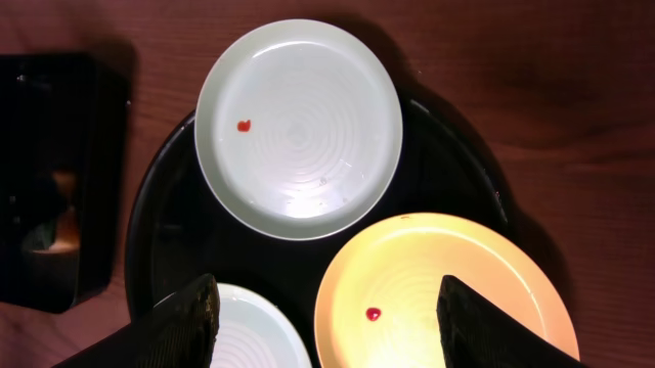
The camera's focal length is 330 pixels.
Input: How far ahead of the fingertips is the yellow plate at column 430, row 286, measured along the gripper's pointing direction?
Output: Around 14.0 cm forward.
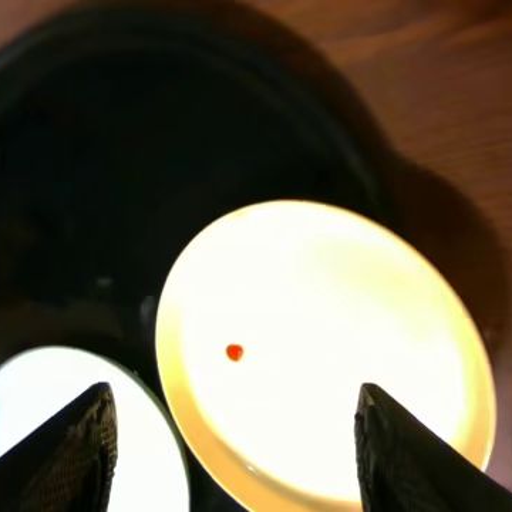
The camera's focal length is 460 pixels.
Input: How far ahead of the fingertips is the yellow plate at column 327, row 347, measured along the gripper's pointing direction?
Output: Around 14.1 cm forward.
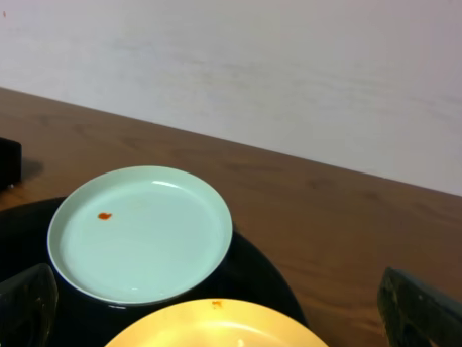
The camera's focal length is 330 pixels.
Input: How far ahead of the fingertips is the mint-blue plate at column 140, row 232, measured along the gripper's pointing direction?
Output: Around 22.2 cm forward.
